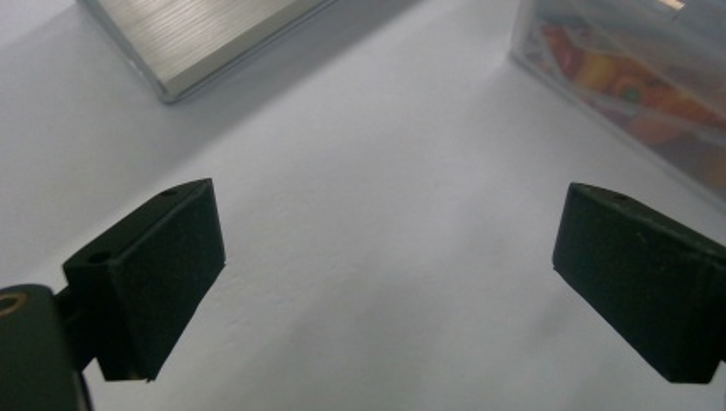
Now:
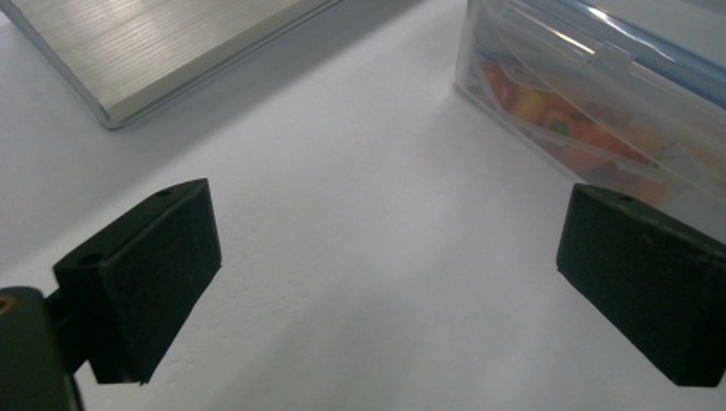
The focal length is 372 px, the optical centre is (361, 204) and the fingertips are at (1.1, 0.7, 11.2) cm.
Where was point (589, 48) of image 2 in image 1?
[676, 2]
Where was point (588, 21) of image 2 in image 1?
out of view
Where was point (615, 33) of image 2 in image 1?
out of view
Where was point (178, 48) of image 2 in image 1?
[229, 22]
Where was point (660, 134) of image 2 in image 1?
out of view
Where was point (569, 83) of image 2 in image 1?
[646, 44]
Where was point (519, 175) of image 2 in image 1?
[581, 148]
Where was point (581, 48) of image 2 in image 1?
[665, 3]
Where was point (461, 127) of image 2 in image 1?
[516, 98]
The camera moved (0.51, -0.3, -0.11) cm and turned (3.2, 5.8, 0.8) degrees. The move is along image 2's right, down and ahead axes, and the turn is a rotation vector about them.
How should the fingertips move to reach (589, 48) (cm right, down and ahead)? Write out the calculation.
In image 1: (676, 2)
Lens distortion: small, but the shift is too small to rely on once the turn is undone
Depth by eye ≈ 12.9 cm
Right of the camera = (x - centre x) · depth / focal length = (589 - 361) · 12.9 / 372 = 7.9 cm
Down from the camera = (y - centre y) · depth / focal length = (48 - 204) · 12.9 / 372 = -5.4 cm
Offset = (right, down, depth) - fingertips = (7.9, -5.4, 12.9) - (1.1, 0.7, 11.2) = (6.8, -6.1, 1.7) cm
If I closed now, would that point be between the fingertips? no
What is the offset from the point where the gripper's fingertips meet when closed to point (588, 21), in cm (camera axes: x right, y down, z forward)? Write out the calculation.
In image 1: out of view, so can't triangulate
Depth by eye ≈ 12.6 cm
Right of the camera ≈ 7.8 cm
Down from the camera ≈ -6.3 cm
Offset = (right, down, depth) - fingertips = (7.8, -6.3, 12.6) - (1.1, 0.7, 11.2) = (6.7, -7.0, 1.4) cm
If I closed now, would that point be between the fingertips? no
